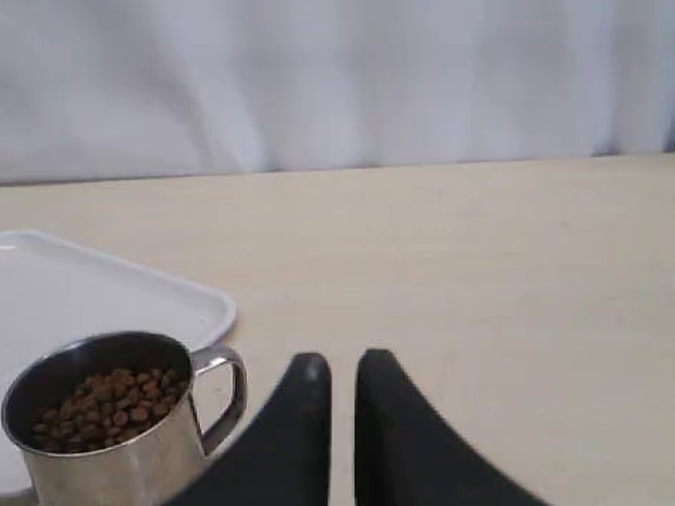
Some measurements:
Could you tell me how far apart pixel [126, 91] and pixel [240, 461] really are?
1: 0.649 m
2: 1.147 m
1

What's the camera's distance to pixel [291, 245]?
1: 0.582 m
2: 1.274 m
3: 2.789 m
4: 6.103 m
1

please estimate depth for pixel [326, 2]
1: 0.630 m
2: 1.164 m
1

